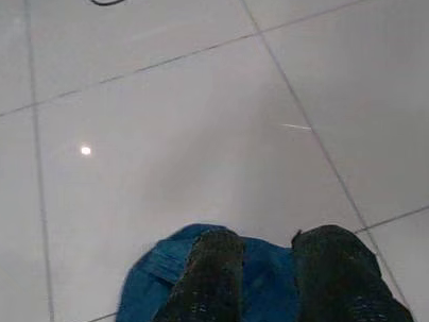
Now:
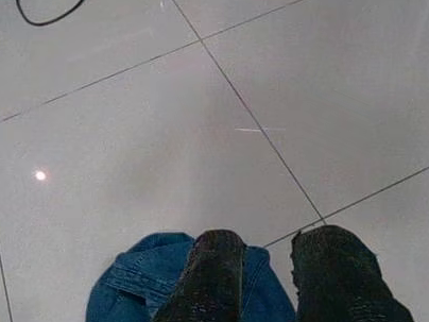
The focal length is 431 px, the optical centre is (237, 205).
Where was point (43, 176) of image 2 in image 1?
[90, 155]
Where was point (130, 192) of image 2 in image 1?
[174, 180]
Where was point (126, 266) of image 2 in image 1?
[165, 253]
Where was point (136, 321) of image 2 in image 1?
hidden
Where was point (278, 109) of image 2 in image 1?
[332, 110]
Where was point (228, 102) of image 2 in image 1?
[282, 98]
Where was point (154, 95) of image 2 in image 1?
[208, 84]
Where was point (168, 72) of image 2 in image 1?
[224, 62]
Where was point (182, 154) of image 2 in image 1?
[229, 147]
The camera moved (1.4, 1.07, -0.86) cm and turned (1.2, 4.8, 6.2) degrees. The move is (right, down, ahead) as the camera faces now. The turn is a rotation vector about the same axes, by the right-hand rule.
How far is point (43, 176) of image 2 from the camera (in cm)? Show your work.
Same point in image 1: (90, 155)
Lens distortion: small
Corrected for the turn = (90, 155) rotated by (-1.2, -4.8, -6.2) degrees = (45, 181)
Shift in y = 181 - 176 = 5 px, too small to triangulate
Depth by eye ≈ 93.4 cm
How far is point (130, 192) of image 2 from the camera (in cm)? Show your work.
Same point in image 1: (174, 180)
Lens distortion: small
Corrected for the turn = (174, 180) rotated by (-1.2, -4.8, -6.2) degrees = (135, 198)
Shift in y = 198 - 192 = 6 px, too small to triangulate
Depth by eye ≈ 89.4 cm
